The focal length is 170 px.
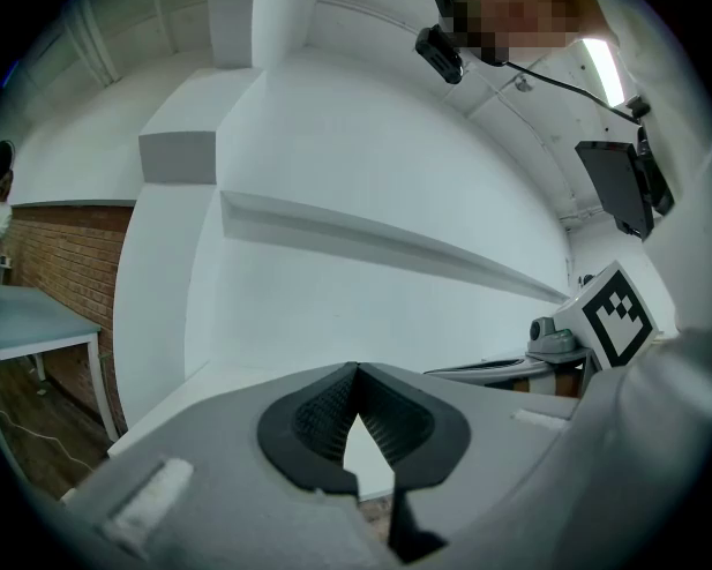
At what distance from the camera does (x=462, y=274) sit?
43.31 inches

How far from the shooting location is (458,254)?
100.5cm

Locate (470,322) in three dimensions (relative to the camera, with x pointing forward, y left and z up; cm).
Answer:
(109.7, -80.6, -27.0)

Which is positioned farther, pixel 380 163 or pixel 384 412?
pixel 380 163

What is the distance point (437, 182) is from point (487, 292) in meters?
0.92

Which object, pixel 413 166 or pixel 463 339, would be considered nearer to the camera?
pixel 413 166

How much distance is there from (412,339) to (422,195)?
790 mm

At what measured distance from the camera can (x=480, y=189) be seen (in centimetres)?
104.3

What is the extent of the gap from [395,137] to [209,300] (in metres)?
1.27

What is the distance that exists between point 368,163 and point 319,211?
358 millimetres

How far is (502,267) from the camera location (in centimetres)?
109.4

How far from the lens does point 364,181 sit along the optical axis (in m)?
0.72

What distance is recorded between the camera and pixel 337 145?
687 millimetres

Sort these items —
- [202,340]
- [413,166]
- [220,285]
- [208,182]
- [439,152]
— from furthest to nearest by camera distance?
[439,152]
[413,166]
[220,285]
[202,340]
[208,182]

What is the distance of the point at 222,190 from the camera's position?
528mm

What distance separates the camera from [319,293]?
31.09 inches

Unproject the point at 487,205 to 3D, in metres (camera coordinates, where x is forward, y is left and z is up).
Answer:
(1.048, -0.984, 0.581)

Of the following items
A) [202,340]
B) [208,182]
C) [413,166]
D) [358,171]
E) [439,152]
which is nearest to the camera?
[208,182]

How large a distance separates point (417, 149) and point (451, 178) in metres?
0.29

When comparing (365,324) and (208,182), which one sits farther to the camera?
(365,324)

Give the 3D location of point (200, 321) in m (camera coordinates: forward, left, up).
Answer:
(0.536, 0.603, -0.147)

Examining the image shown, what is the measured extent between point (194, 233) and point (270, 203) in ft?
1.04

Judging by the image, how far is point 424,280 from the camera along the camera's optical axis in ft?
3.23
